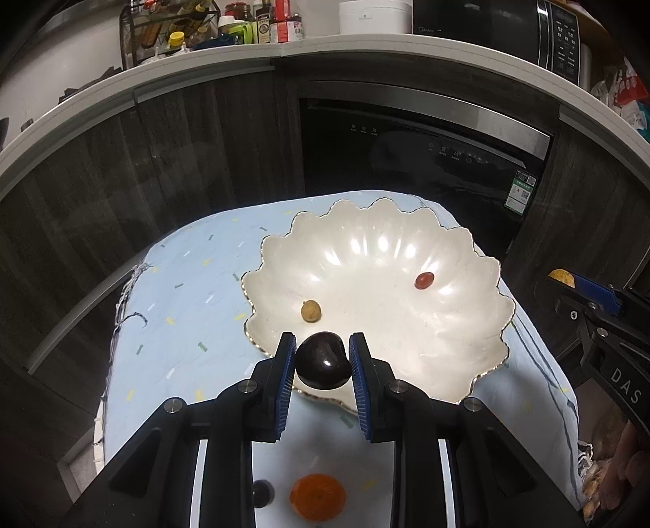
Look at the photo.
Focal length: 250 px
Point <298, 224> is 60 mm above the tabletop.
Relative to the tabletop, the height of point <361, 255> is 16 mm.
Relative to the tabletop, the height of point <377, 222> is 49 mm.
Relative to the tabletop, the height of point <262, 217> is 0 mm.
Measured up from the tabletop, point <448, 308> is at 15 mm.
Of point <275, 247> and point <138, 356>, point <138, 356> is lower.
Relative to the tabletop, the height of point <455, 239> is 63 mm.
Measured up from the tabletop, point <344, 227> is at 44 mm.
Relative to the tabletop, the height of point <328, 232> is 42 mm.
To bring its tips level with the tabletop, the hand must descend 127 mm.
